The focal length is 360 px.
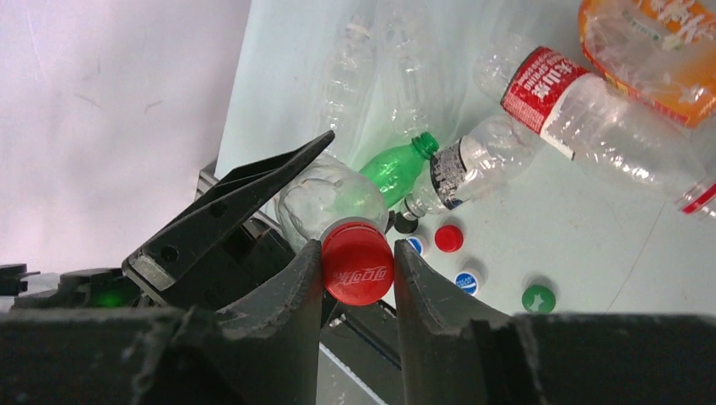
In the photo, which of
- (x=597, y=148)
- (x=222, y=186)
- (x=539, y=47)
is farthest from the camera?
(x=539, y=47)

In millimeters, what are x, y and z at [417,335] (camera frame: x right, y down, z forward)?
(14, 32, 88)

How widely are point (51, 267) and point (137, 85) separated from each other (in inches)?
14.09

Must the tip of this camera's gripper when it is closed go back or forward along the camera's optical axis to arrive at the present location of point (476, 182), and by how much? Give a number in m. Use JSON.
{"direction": "forward", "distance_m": 0.208}

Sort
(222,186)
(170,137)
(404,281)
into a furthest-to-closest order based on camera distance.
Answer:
(170,137) → (222,186) → (404,281)

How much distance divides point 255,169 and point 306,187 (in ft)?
0.190

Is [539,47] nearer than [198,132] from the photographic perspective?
Yes

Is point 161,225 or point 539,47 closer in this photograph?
point 539,47

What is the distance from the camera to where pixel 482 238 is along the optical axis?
1.326 feet

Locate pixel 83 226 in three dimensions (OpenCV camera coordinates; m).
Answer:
(-0.500, 0.043, 0.647)

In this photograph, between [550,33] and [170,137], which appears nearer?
[550,33]

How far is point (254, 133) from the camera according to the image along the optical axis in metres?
0.650

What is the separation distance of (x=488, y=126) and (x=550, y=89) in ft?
0.205

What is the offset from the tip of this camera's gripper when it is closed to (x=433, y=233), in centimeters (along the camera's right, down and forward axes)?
(8.8, 1.9, 29.1)

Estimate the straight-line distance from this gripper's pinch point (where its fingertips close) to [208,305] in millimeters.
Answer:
91

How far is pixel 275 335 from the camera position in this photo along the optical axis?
0.071 meters

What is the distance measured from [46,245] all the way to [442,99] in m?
0.692

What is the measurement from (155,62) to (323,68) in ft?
1.024

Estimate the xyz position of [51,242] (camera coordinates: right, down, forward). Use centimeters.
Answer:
(-53.5, 6.8, 61.9)

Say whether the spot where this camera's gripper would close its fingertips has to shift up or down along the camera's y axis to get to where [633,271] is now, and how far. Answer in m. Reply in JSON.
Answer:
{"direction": "down", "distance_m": 0.043}

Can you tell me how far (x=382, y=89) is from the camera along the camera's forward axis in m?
0.478

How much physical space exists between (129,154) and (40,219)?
0.170m

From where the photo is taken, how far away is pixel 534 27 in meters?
0.364

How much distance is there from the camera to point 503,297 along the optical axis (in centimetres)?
39.2

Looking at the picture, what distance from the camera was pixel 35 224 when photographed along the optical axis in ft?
1.941

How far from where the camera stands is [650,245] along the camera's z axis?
31.3 cm

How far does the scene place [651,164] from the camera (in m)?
0.280
